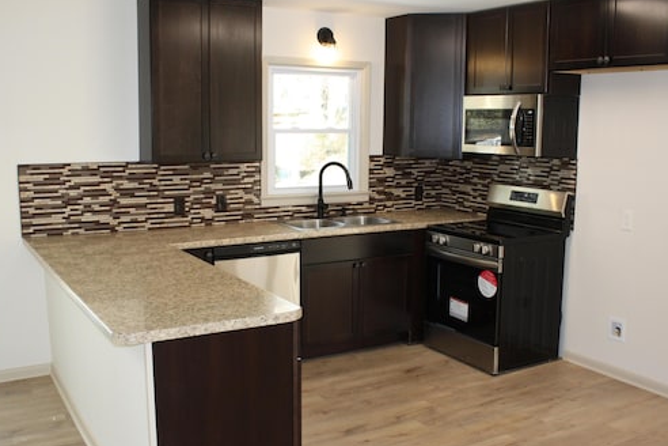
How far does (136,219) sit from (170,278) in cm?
147

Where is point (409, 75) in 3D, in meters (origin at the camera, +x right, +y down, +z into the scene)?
(0.54, -1.05, 5.23)

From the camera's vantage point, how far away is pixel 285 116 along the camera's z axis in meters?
5.24

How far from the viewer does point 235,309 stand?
2756mm

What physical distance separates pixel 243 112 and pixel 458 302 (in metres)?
1.88

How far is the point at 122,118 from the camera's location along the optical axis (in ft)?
15.1

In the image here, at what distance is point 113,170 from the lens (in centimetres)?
460

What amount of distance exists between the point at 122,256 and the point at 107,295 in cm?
94

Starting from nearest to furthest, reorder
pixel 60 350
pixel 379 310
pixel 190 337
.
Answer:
pixel 190 337
pixel 60 350
pixel 379 310

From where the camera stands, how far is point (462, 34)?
508 cm

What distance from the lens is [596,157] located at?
460cm

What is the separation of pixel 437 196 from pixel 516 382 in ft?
6.26

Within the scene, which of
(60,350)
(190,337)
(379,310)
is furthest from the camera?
(379,310)

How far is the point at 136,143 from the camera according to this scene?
15.2 feet

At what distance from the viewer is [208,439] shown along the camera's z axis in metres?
2.69

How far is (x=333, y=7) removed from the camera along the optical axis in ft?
16.2

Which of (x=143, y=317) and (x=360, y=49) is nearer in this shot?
(x=143, y=317)

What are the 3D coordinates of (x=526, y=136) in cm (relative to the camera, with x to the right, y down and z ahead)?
(122, -55, 465)

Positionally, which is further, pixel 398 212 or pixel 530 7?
pixel 398 212

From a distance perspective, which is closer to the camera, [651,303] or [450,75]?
[651,303]

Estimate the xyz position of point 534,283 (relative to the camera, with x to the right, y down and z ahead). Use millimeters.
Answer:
(1288, 389, 4691)

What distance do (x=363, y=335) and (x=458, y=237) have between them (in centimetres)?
94

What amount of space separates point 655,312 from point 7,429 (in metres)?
3.68
